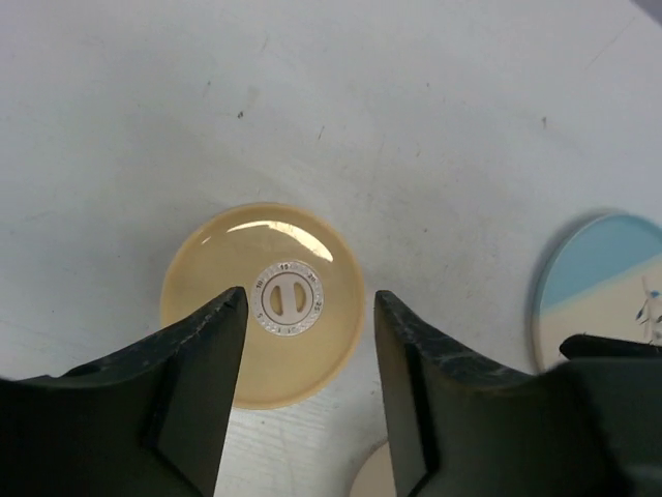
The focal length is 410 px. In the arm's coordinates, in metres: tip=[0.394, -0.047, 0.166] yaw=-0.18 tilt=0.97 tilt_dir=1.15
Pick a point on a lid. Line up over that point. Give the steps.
Lid: pixel (297, 271)
Where the gripper would land: (264, 288)
Offset right in the image ≈ 0.019 m
Offset up in the image ≈ 0.009 m
Image right, in the arm's axes = (cos(yaw), sin(yaw)) = (cos(-0.18), sin(-0.18)) = (0.984, -0.179)
Image up, in the arm's axes = (-sin(yaw), cos(yaw)) = (0.179, 0.984)
Move = offset right × image right + offset up × image up = 0.019 × (0.984, -0.179) + 0.009 × (0.179, 0.984) = (0.020, 0.005) m
Goal = tip + move = (0.394, -0.047) + (0.020, 0.005) = (0.414, -0.042) m
Distance to move = √(0.020² + 0.005²) = 0.021 m
Lined up before moving (within 0.02 m)? 0.021 ≥ 0.02, so no
